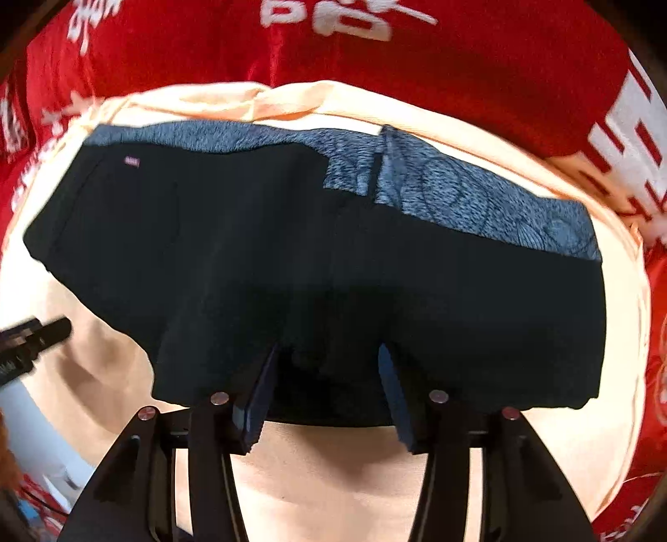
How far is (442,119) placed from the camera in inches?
7.65

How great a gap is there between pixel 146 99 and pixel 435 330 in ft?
1.34

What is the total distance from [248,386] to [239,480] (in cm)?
11.3

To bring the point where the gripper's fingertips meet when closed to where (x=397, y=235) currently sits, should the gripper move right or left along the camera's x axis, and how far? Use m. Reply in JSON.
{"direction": "right", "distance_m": 0.037}

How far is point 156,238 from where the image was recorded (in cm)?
15.8

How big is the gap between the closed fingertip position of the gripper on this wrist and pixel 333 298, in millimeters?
29

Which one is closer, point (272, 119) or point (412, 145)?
point (412, 145)

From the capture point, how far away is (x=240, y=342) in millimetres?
129

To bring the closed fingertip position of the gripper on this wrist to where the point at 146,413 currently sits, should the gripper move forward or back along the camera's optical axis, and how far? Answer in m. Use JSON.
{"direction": "back", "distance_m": 0.067}

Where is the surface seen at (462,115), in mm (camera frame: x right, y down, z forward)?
(133, -166, 187)

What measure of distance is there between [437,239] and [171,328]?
0.546 feet

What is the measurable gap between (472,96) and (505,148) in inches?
2.59

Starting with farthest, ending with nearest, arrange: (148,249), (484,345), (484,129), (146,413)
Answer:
(484,129)
(148,249)
(484,345)
(146,413)

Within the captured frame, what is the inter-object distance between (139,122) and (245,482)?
400 millimetres

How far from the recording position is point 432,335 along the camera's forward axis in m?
0.12

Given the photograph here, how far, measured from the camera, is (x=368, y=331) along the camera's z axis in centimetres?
12.6

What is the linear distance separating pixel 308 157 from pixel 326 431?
0.17 m

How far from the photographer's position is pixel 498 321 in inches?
4.64

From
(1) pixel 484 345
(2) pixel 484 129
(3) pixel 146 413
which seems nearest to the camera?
(3) pixel 146 413

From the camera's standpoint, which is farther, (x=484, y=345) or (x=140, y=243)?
(x=140, y=243)

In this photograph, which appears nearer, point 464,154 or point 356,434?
point 356,434

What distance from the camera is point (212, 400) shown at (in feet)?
0.24

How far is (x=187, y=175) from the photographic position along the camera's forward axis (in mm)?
172

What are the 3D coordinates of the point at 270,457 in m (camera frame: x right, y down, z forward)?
(-0.036, 0.111, 0.133)

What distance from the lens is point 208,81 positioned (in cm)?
20.4

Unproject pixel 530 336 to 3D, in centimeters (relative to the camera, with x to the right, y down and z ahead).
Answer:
(11.8, 3.1, 11.3)

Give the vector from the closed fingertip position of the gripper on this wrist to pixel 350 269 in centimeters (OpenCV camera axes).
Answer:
(1.1, -4.3, 0.3)
